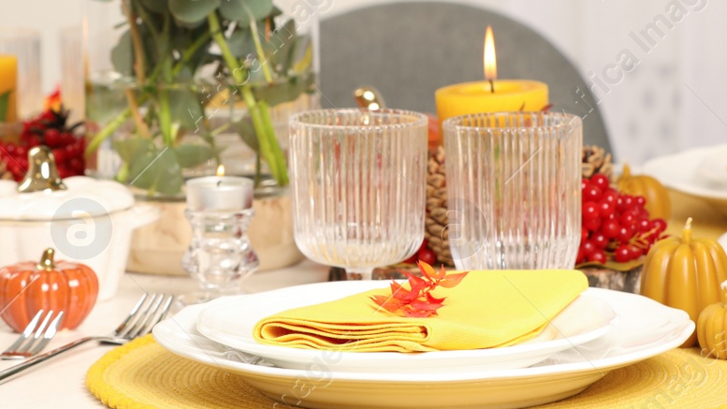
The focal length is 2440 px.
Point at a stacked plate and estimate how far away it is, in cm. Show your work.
Location: (424, 376)
Edge pixels: (168, 349), (689, 336)
Size in the image = √((689 - 168)² + (349 - 336)²) = 521 px
Physical size ≈ 28.3 cm
Distance = focal length × physical size / size in the image = 2440 × 28.3 / 521 = 132.5 cm
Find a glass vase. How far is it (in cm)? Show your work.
Location: (199, 111)
Edge pixels: (181, 272), (196, 24)
Size in the image = √((196 - 181)² + (272 - 24)²) = 248 px
Physical size ≈ 17.2 cm
Distance = focal length × physical size / size in the image = 2440 × 17.2 / 248 = 169.2 cm
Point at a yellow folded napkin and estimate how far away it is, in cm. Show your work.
Location: (431, 314)
Edge pixels: (254, 334), (584, 289)
Size in the image = √((584 - 254)² + (334 - 289)²) = 333 px
Physical size ≈ 18.5 cm
Distance = focal length × physical size / size in the image = 2440 × 18.5 / 333 = 135.6 cm
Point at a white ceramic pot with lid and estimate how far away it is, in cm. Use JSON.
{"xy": [41, 225], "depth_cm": 158.5}
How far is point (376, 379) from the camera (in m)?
1.308
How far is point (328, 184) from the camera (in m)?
1.493
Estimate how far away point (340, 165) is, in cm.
148.6
